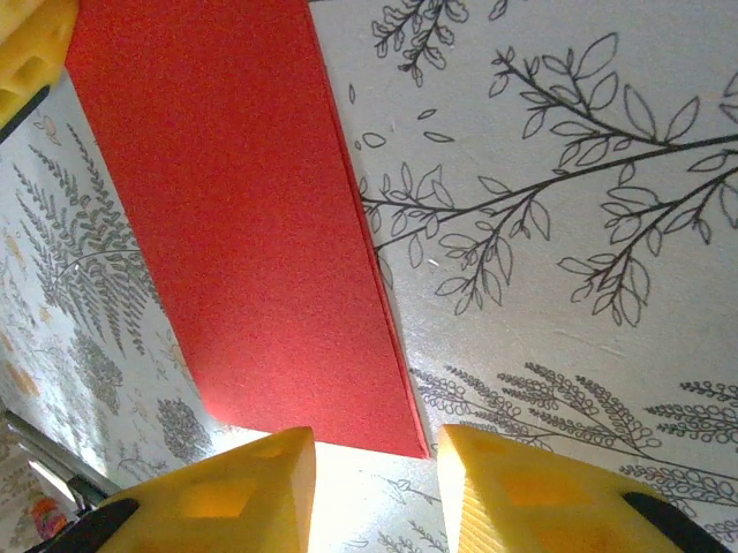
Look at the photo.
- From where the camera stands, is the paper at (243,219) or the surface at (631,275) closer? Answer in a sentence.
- Weighing the paper at (243,219) against the surface at (631,275) for camera distance, the nearer is the surface at (631,275).
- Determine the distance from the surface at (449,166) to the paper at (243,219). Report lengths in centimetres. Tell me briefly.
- Straight-line distance, the surface at (449,166) to the paper at (243,219): 6.1cm.
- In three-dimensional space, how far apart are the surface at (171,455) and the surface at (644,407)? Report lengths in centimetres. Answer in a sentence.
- Between the surface at (171,455) and the surface at (644,407), the distance is 23.4cm.
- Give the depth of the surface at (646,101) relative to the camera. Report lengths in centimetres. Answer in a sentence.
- Judging by eye, the surface at (646,101) is 6.1cm from the camera.
